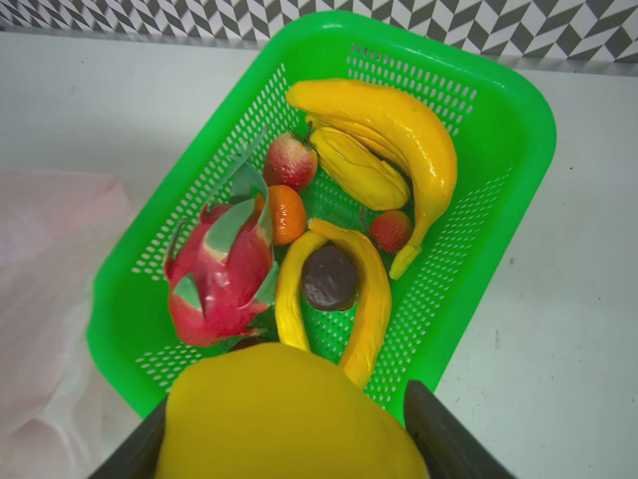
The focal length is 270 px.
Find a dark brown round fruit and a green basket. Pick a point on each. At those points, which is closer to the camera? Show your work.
Dark brown round fruit: at (329, 278), depth ≈ 24.3 cm
Green basket: at (526, 124), depth ≈ 20.8 cm
Comparison: 20.8 < 24.3
Closer: green basket
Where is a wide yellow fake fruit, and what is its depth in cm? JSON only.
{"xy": [285, 423], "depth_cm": 7.2}
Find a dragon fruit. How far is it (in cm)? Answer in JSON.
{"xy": [223, 282], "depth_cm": 21.7}
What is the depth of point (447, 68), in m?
0.23
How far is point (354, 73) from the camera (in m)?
0.28
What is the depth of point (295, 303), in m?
0.27
